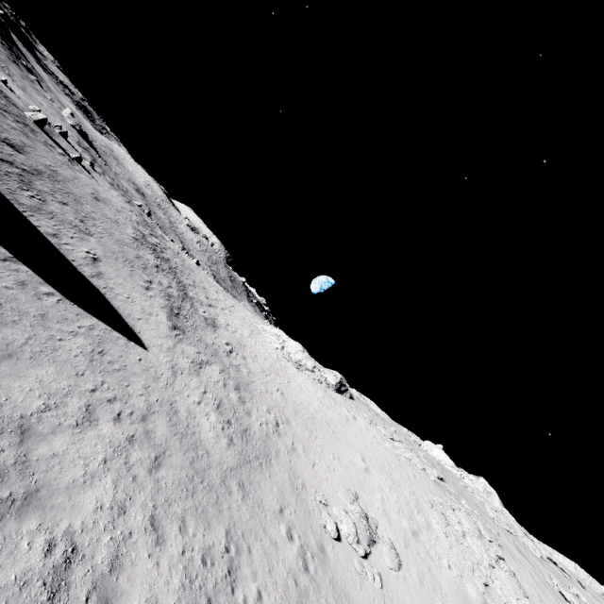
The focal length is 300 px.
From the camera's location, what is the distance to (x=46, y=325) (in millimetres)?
10961

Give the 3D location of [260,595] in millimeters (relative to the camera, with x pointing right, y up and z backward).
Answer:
(-1232, -8822, -9062)

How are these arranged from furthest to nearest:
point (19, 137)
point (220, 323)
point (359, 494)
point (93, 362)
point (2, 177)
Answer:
point (220, 323)
point (19, 137)
point (359, 494)
point (2, 177)
point (93, 362)

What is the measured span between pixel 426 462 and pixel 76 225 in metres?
37.5

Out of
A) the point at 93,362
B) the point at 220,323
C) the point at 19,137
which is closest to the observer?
the point at 93,362

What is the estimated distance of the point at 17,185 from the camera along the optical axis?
16.3 m

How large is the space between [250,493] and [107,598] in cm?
721

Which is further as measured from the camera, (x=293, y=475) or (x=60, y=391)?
(x=293, y=475)

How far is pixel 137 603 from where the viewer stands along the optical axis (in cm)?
645

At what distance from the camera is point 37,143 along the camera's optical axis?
23219 mm

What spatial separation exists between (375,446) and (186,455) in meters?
21.1

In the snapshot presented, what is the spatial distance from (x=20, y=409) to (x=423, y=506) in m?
25.7

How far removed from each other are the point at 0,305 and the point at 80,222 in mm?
12112

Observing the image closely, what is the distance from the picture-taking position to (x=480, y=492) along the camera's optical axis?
3775 centimetres

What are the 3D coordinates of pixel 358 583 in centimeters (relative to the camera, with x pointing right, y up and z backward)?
(243, -1217, -1305)

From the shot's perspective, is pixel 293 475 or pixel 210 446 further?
pixel 293 475

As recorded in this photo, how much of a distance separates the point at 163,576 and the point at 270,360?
983 inches

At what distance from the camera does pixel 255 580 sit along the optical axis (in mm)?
9359

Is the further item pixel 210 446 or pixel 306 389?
pixel 306 389

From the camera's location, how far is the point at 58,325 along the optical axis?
37.6 ft

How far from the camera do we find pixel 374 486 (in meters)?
21.4

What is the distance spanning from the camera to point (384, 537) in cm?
1702

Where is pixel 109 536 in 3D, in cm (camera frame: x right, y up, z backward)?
(-452, -552, -711)
